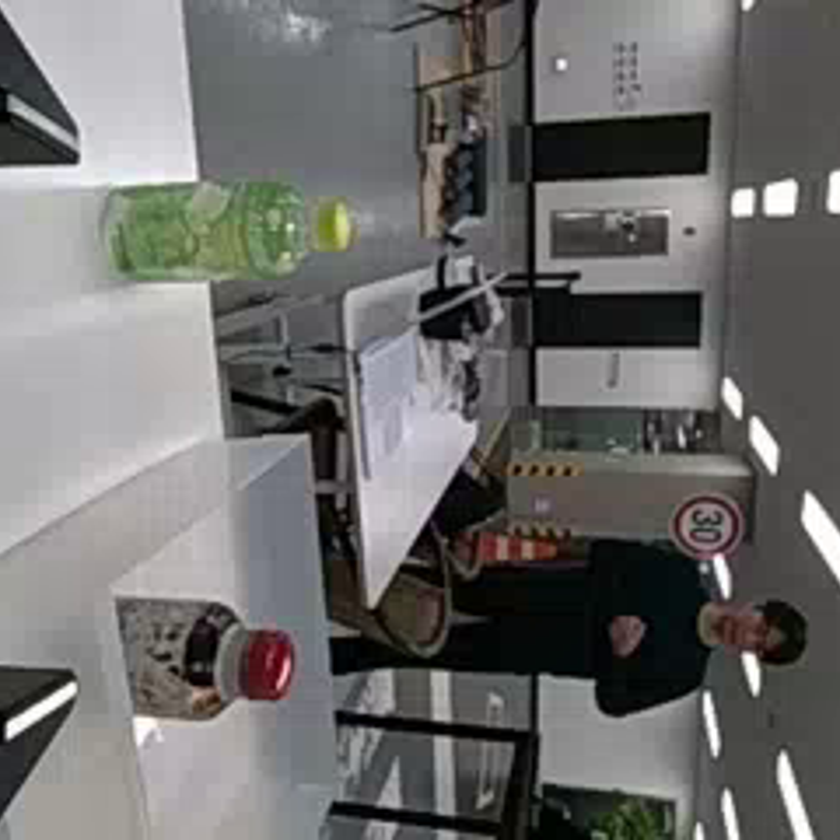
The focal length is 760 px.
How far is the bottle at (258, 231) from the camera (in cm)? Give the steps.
True span ~ 15.6 cm
Edge pixels: (106, 231), (351, 231)
Apparent span = 351 - 106 = 245 px
Distance from the camera = focal length * true span / apparent span = 760 * 15.6 / 245 = 48.4 cm
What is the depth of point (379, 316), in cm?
145.6
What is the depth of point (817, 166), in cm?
554.1
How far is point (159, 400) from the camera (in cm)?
54.8
